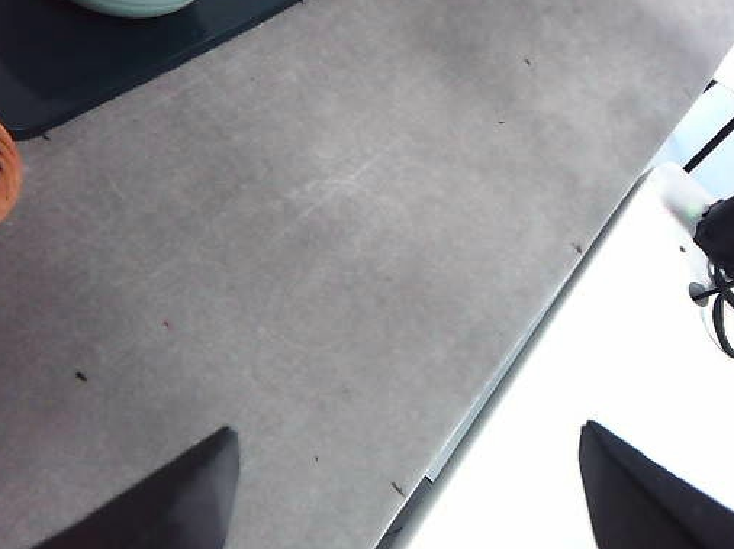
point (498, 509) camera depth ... 35.4 centimeters
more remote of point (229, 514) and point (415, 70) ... Point (415, 70)
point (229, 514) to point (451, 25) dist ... 45.0 centimeters
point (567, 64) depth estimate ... 53.6 centimeters
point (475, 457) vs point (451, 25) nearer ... Point (475, 457)
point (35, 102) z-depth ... 33.8 centimeters
